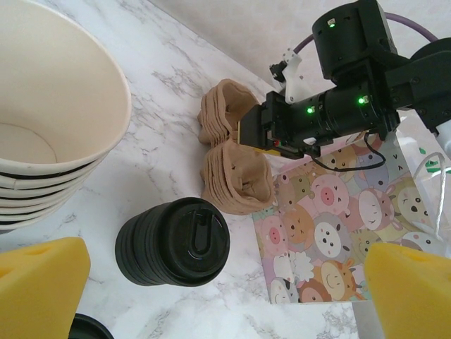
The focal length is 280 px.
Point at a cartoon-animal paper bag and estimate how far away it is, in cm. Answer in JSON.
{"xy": [331, 226], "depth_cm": 39.0}
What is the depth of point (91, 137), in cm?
16.9
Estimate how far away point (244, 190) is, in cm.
45.3
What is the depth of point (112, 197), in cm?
34.2
